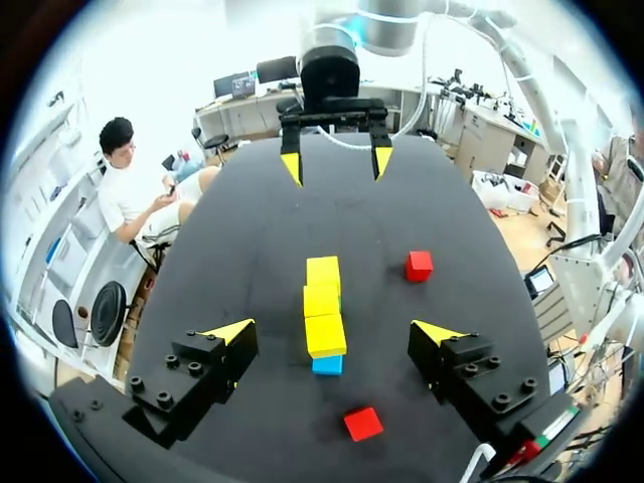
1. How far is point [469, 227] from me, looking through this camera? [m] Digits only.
0.351
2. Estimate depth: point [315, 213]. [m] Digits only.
0.389
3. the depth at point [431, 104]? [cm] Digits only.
201.5
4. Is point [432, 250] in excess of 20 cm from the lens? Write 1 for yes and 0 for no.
1
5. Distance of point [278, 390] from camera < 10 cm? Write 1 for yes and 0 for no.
0
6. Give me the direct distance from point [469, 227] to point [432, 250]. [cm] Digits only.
11.6
